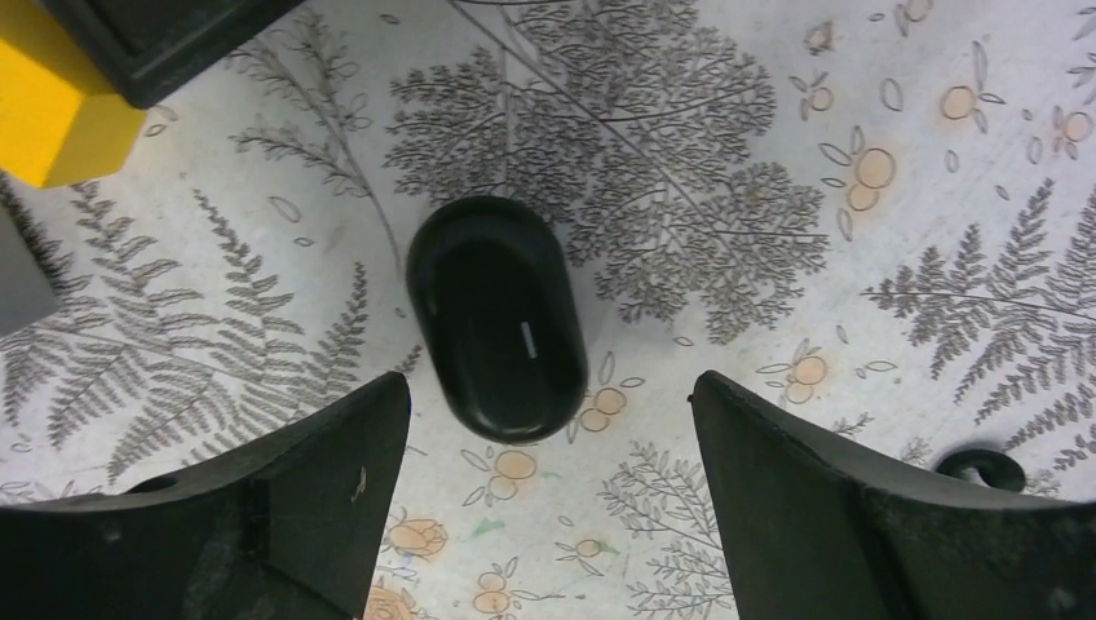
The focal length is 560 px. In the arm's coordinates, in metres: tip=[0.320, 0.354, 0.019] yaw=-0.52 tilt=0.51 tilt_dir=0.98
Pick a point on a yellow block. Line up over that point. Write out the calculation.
Yellow block: pixel (70, 123)
Where the gripper would land: (550, 384)
Gap right in the image ≈ -0.096 m
Gap up in the image ≈ 0.067 m
Image right, in the arm's axes = (cos(yaw), sin(yaw)) = (cos(-0.52), sin(-0.52)) = (0.868, -0.497)
Image up, in the arm's axes = (-sin(yaw), cos(yaw)) = (0.497, 0.868)
Move = gap right * image right + gap up * image up = -0.096 * (0.868, -0.497) + 0.067 * (0.497, 0.868) = (-0.050, 0.106) m
Goal = tip + move = (0.320, 0.354) + (-0.050, 0.106) = (0.270, 0.460) m
Distance to move = sqrt((-0.050)^2 + 0.106^2) = 0.117 m
Lined up to begin with (within 0.02 m)? 0.117 >= 0.02, so no
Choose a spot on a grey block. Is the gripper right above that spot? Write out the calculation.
Grey block: pixel (29, 300)
Where the gripper would land: (550, 384)
Gap right in the image ≈ -0.130 m
Gap up in the image ≈ 0.026 m
Image right, in the arm's axes = (cos(yaw), sin(yaw)) = (cos(-0.52), sin(-0.52)) = (0.868, -0.497)
Image up, in the arm's axes = (-sin(yaw), cos(yaw)) = (0.497, 0.868)
Move = gap right * image right + gap up * image up = -0.130 * (0.868, -0.497) + 0.026 * (0.497, 0.868) = (-0.100, 0.087) m
Goal = tip + move = (0.320, 0.354) + (-0.100, 0.087) = (0.220, 0.441) m
Distance to move = sqrt((-0.100)^2 + 0.087^2) = 0.133 m
Lined up (within 0.02 m)? 0.133 >= 0.02, so no
